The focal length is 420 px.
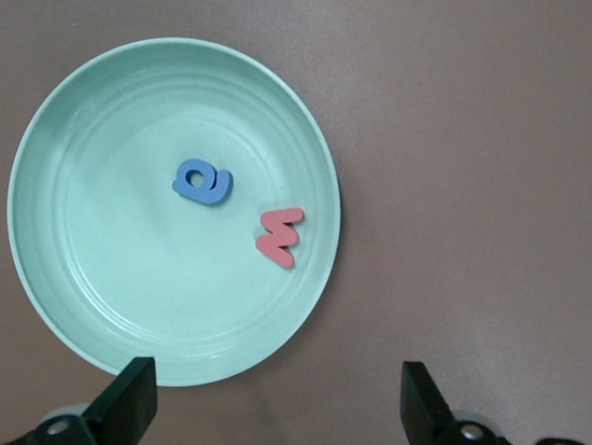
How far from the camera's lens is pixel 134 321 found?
0.866 ft

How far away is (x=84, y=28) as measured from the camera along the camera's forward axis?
0.896 feet

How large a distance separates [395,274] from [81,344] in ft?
0.63

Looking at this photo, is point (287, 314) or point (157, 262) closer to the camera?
point (287, 314)

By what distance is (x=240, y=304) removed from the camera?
0.843ft

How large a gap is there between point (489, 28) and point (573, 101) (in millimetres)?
65

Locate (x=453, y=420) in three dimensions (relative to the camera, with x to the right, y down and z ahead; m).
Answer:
(0.044, 0.055, 0.114)

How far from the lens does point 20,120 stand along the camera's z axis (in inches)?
11.03

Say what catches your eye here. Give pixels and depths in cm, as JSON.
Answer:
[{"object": "green plate", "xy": [87, 316], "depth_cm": 26.1}, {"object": "blue round-bowled letter", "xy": [203, 182], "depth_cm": 25.3}]

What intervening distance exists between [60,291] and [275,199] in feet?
0.48

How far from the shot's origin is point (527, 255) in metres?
0.24

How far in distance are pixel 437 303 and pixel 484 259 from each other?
0.126 feet

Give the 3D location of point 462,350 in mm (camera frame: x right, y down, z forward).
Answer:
(100, 77, 247)

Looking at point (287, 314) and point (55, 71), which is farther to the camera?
point (55, 71)

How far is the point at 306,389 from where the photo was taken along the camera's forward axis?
260 millimetres

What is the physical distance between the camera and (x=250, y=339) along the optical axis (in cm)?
24.5

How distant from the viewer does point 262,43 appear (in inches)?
10.18
